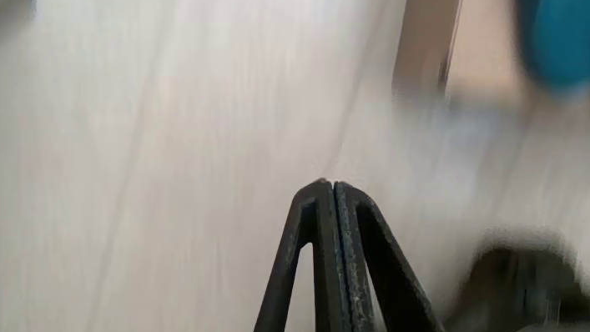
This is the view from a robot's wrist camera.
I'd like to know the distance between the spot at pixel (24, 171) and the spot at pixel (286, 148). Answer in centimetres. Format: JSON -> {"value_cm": 26.6}
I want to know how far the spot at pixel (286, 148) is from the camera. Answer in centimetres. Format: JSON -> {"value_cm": 57.2}
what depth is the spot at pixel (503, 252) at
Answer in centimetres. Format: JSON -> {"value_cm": 59.5}
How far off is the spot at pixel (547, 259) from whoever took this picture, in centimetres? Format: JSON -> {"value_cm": 55.8}
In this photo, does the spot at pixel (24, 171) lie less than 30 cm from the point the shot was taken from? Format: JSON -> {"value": false}
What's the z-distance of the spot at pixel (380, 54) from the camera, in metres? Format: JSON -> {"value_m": 0.564}
